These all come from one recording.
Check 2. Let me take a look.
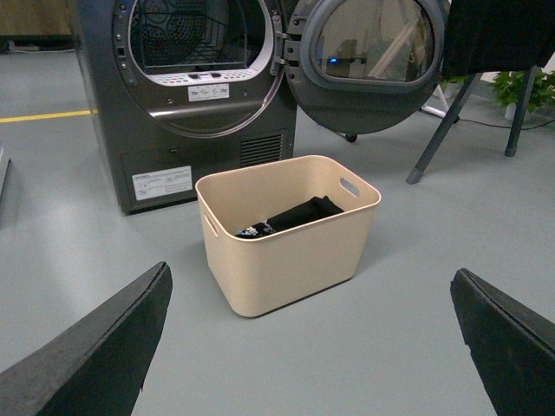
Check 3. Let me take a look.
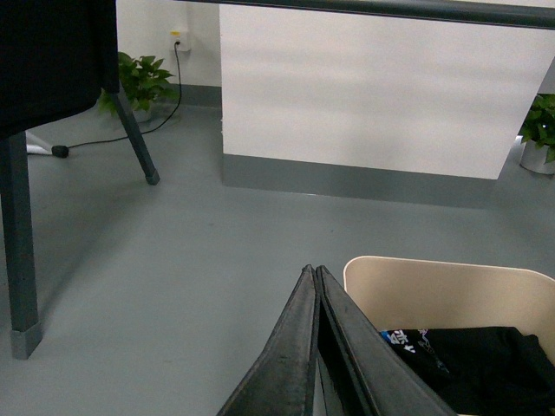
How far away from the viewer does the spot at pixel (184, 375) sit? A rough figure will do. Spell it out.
Sixty-five centimetres
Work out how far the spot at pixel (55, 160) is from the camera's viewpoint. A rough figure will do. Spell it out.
One hundred thirty-one centimetres
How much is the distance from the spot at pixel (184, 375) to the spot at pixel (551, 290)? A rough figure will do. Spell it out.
Sixty-six centimetres
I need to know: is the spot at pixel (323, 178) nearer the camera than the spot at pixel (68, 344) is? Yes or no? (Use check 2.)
No
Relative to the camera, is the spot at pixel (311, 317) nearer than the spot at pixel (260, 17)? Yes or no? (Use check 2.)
Yes
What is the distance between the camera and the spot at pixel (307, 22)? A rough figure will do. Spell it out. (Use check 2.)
Ninety-six centimetres
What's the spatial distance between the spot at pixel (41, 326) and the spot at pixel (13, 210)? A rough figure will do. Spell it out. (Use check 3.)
Twenty-eight centimetres
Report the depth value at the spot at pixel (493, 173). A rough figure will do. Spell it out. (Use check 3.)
One hundred fourteen centimetres
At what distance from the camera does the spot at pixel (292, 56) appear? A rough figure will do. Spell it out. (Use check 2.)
One hundred centimetres
